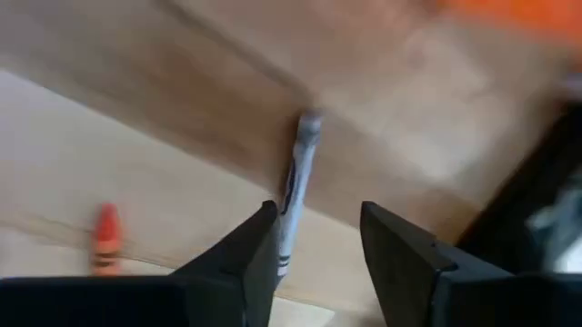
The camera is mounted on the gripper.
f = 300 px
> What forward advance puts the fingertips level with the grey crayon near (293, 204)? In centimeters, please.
The grey crayon near (293, 204) is 2.4 cm ahead.
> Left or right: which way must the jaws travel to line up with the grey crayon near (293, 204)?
Left.
